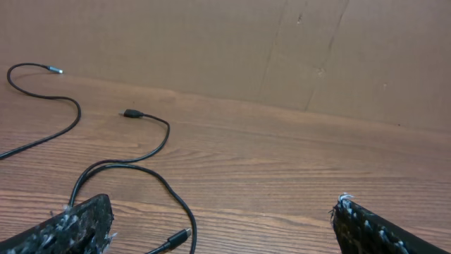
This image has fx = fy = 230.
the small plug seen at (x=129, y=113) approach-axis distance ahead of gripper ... 349mm.
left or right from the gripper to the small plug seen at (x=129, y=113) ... Left.
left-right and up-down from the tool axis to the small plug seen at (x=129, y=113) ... 193mm to the left, 103mm down.
